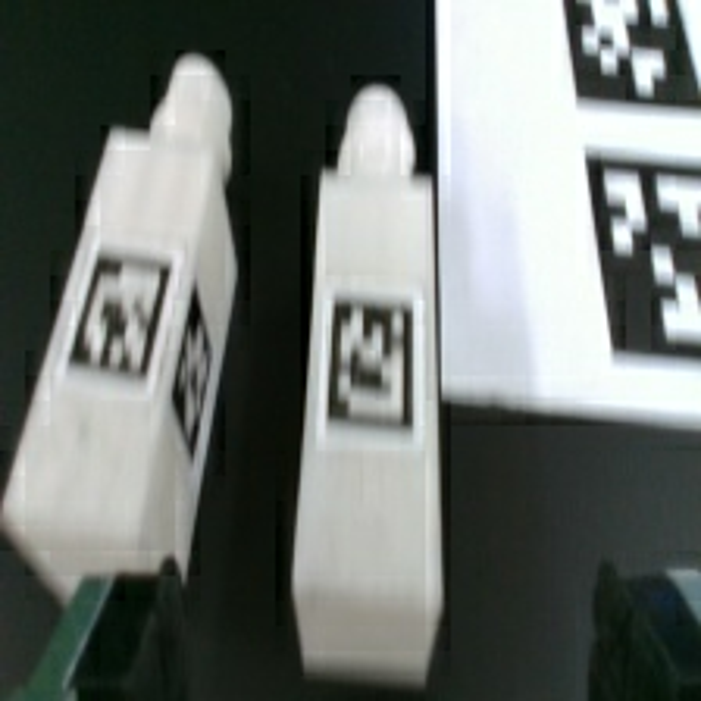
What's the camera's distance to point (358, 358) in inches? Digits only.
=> 4.6
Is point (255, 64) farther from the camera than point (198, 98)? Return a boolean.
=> True
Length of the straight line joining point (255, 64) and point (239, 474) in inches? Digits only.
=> 3.8
